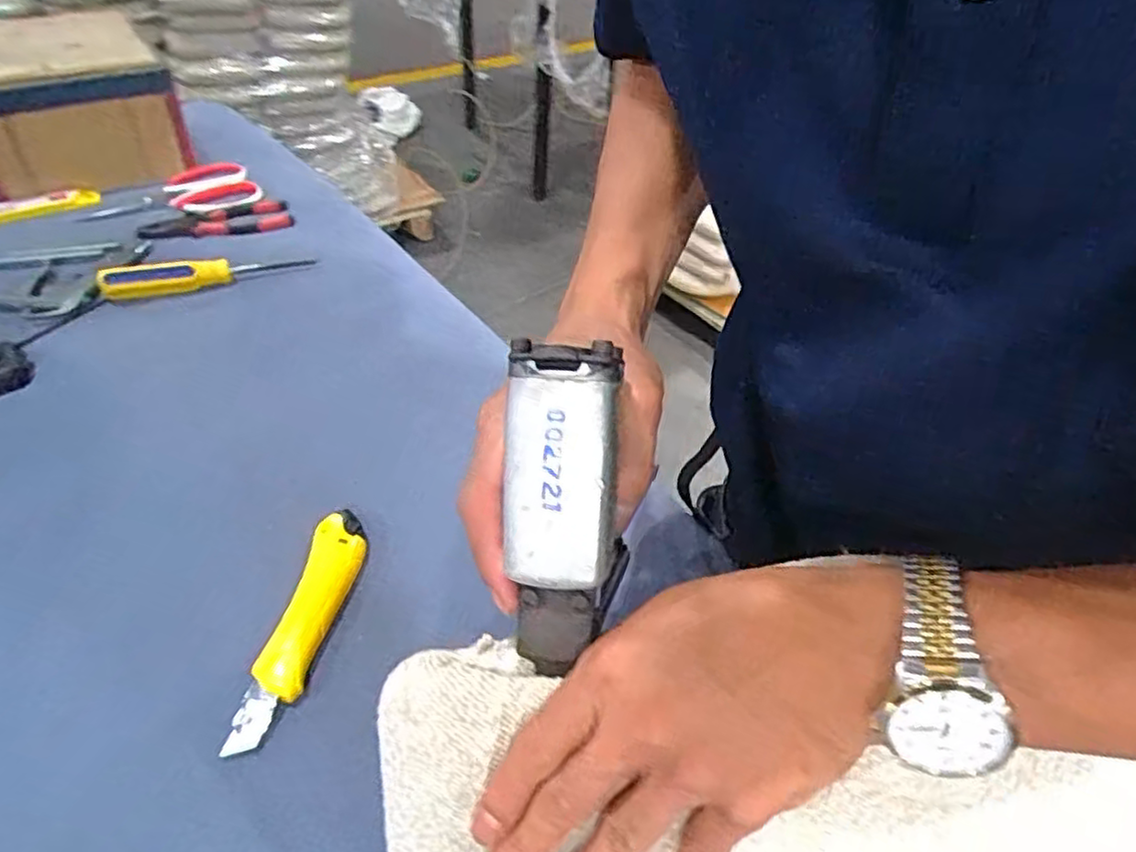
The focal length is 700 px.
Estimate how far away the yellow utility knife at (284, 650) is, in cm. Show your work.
Edges: (348, 509), (233, 757)
True size parallel to the image plane ≈ 17.8 cm
Size in pixels = sqrt((348 - 233)^2 + (757 - 509)^2) = 273 px
Distance from the camera = focal length * true size / size in pixels = 700 * 17.8 / 273 = 45.6 cm
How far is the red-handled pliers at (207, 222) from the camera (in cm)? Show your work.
Edges: (136, 236), (290, 212)
True size parallel to the image plane ≈ 16.9 cm
Size in pixels = sqrt((290 - 136)^2 + (236 - 212)^2) = 156 px
Distance from the camera = focal length * true size / size in pixels = 700 * 16.9 / 156 = 75.8 cm
